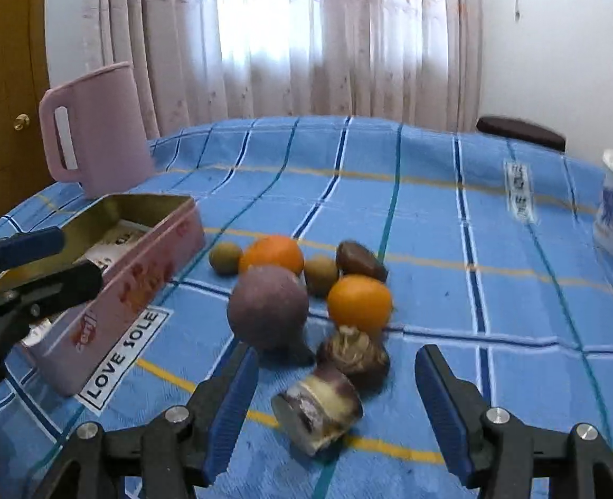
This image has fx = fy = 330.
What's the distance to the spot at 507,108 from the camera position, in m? Approx. 1.923 metres
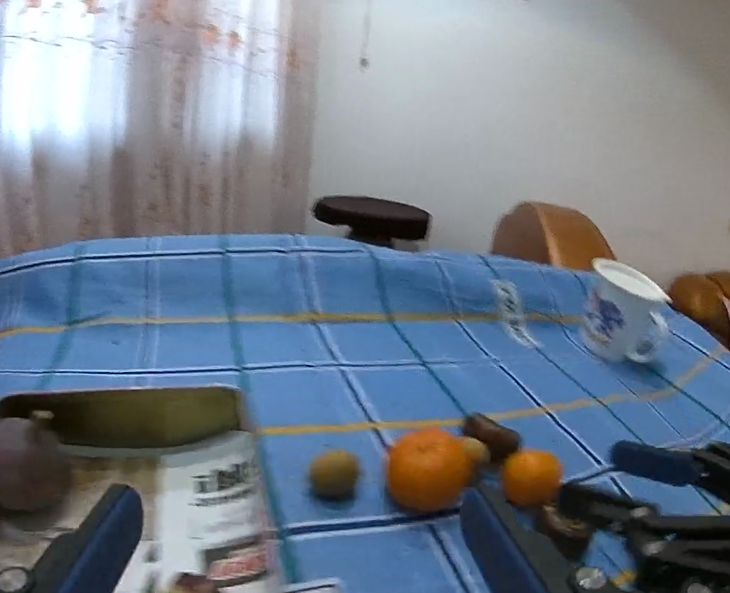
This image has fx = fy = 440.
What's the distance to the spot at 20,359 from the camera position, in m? Approx. 0.278 metres
